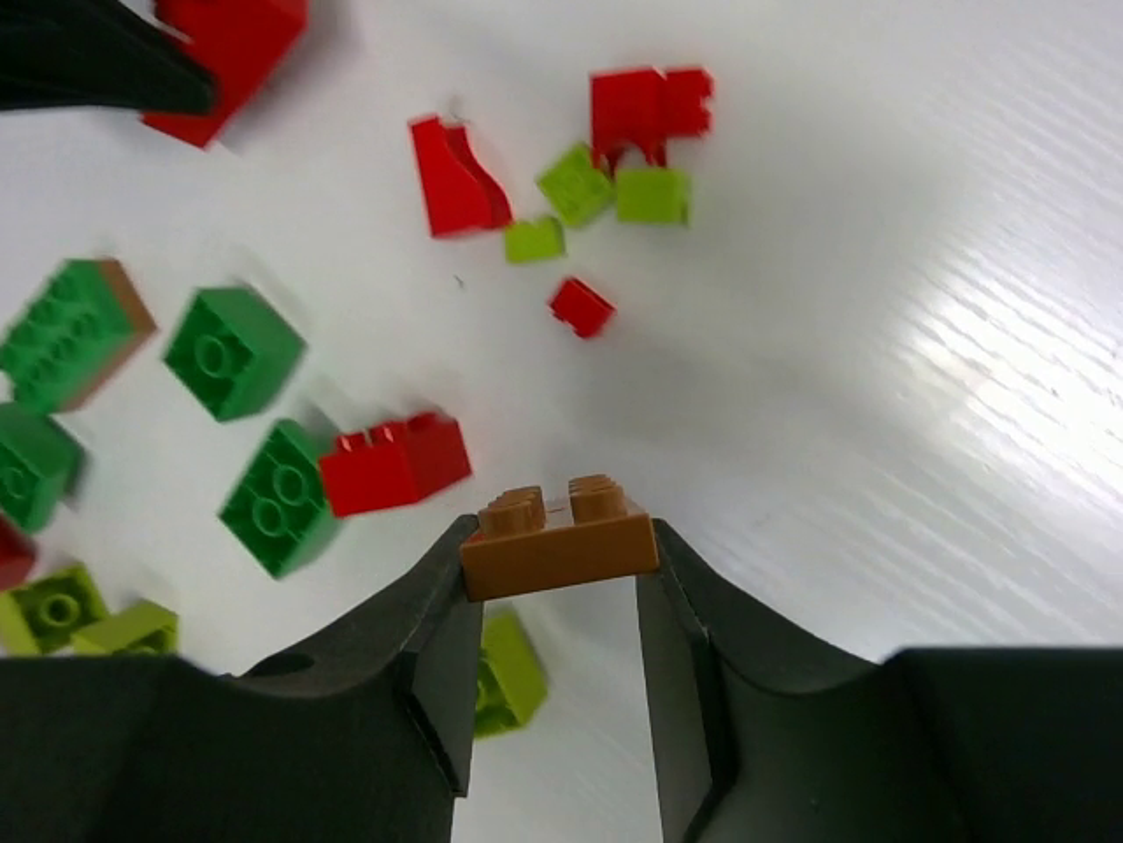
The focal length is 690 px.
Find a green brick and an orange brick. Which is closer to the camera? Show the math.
Green brick: pixel (236, 352), depth ≈ 22.1 cm
Orange brick: pixel (586, 536), depth ≈ 11.4 cm
Comparison: 11.4 < 22.1
Closer to the camera: orange brick
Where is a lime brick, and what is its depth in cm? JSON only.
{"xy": [44, 610], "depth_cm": 28.4}
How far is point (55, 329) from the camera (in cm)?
25.0
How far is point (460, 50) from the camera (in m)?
0.193
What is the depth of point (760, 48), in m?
0.166
